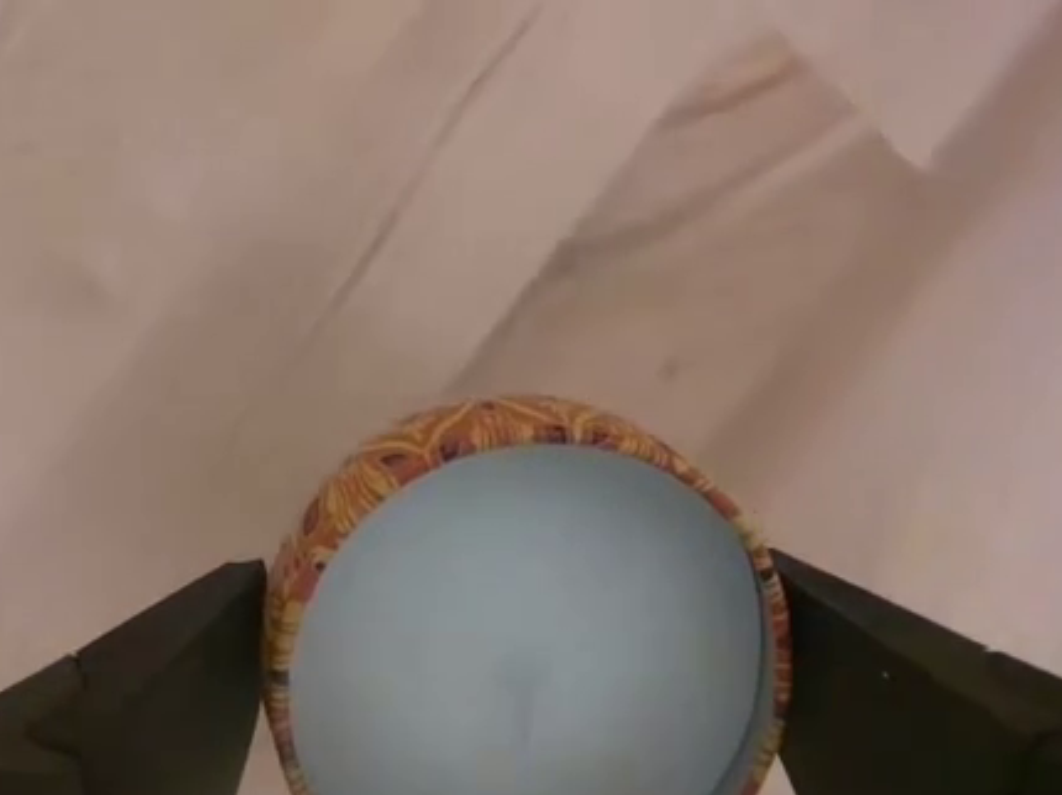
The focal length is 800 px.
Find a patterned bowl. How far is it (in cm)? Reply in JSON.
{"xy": [517, 648], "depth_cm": 8.9}
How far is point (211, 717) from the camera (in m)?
0.080
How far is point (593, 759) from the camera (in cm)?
9.1
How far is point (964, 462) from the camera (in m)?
0.161
